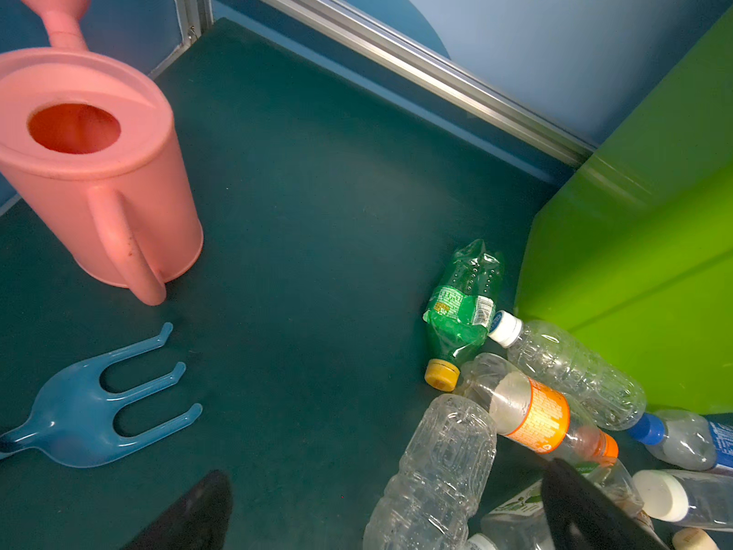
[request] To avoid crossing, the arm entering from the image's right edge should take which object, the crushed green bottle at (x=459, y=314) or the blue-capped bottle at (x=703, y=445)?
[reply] The blue-capped bottle
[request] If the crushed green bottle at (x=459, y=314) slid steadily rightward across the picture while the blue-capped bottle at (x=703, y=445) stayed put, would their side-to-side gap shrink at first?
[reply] Yes
